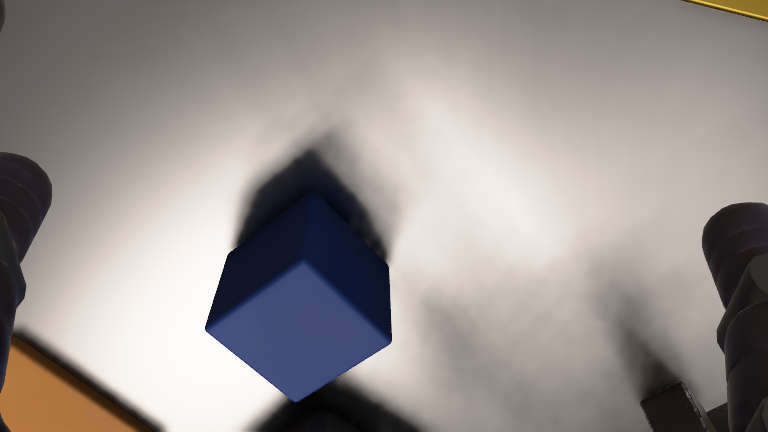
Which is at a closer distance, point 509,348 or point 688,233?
point 688,233

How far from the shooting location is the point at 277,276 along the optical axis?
23.8 centimetres

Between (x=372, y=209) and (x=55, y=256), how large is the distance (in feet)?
0.448

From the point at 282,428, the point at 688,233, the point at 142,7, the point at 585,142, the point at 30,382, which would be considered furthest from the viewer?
the point at 282,428

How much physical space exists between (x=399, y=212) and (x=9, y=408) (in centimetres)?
21.1

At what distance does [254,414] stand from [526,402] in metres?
0.136

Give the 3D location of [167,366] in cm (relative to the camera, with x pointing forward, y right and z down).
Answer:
(32.5, -10.3, 7.1)

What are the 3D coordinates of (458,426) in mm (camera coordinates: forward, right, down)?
(350, 38, 107)

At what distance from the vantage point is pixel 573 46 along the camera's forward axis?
0.248m

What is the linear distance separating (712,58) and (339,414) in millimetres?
232

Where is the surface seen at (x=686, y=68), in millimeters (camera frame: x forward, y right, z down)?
(253, 112, -54)

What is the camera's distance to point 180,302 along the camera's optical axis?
30.5 centimetres

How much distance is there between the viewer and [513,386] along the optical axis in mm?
336

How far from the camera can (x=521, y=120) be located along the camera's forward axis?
0.263m

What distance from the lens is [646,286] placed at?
305 mm

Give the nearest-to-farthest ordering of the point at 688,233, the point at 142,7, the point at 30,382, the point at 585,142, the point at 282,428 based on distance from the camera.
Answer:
the point at 142,7, the point at 585,142, the point at 688,233, the point at 30,382, the point at 282,428

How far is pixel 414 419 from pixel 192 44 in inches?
8.29

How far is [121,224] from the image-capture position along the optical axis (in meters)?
0.284

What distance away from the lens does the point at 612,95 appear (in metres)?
0.258

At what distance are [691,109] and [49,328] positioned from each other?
0.289m

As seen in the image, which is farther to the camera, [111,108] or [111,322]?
[111,322]

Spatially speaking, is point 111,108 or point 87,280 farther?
point 87,280

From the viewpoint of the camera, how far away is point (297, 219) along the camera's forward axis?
263mm
